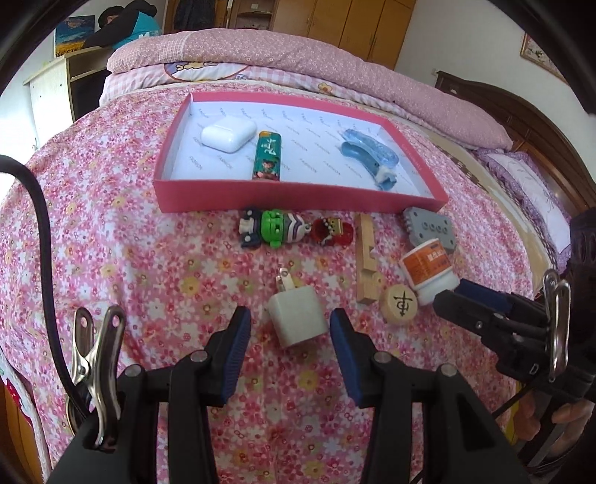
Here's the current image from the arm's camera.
Looking through the camera, the pink box located at column 298, row 193 is about 15.8 centimeters away.
Relative to the camera, the wooden disc located at column 399, row 302 sits at a depth of 14.7 centimeters.
Depth-wise, the orange-labelled white jar located at column 428, row 271 exceeds the spot at column 102, row 268 by 2.9 centimeters.
The 3D distance between the spot at column 102, row 268 and the orange-labelled white jar located at column 428, row 271 comes to 23.3 centimeters.
From the viewpoint of this photo, the grey block located at column 430, row 229 is 18.6 centimeters away.
For the blue clip located at column 368, row 156 versus the white earbud case located at column 228, row 132, closer to the camera is the white earbud case.
